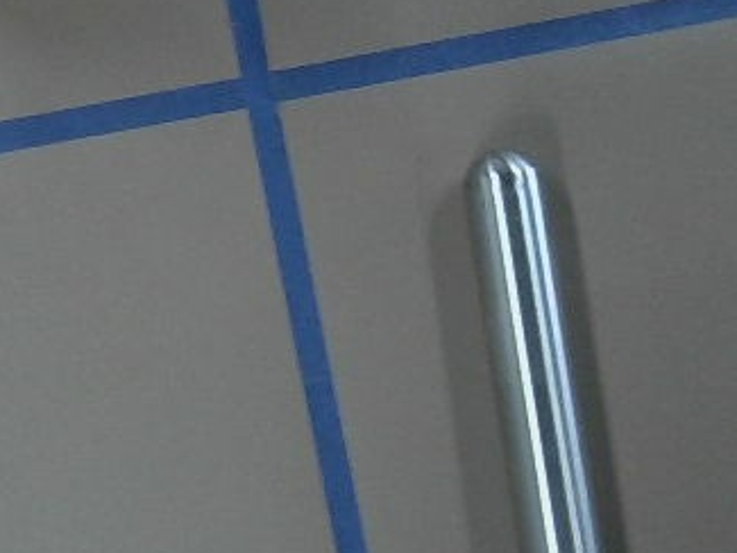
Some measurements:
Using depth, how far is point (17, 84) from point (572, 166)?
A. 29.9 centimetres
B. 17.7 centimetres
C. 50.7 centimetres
B.
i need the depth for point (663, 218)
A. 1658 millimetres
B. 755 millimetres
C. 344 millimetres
C.
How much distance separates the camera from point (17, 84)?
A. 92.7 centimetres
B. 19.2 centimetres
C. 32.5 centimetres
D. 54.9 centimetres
C.
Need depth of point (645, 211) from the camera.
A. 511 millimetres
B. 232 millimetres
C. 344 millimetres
C.
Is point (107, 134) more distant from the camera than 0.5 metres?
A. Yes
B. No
B.
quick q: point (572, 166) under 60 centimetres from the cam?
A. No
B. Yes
B.
